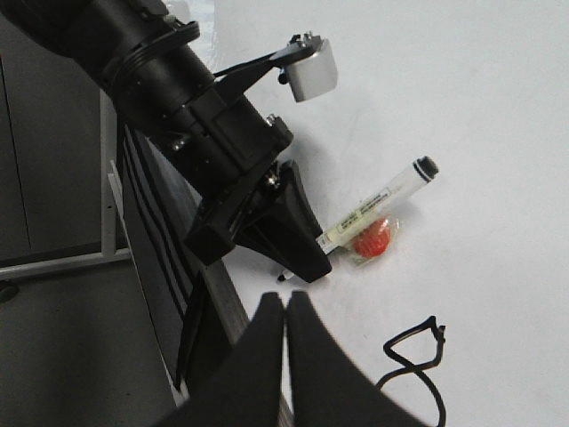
does the spot at pixel (497, 287) exceed 0.3 meters in distance from the camera
Return JSON. Answer: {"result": false}
is the spot at pixel (15, 179) nearer to camera compared to the spot at pixel (357, 247)
Return JSON. Answer: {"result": false}
The spot at pixel (211, 23) is how far from the camera (meters)? Return JSON. Answer: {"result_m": 0.510}
If I'm looking through this camera, how far away is the spot at pixel (217, 68) (meters)? Return JSON. Answer: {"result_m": 0.470}
Depth of the spot at pixel (6, 396) from the viewer (meters)? Return JSON. Answer: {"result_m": 1.044}
how far apart the spot at pixel (497, 287) and the spot at pixel (211, 23)
In meters, please. Return JSON. Answer: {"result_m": 0.421}
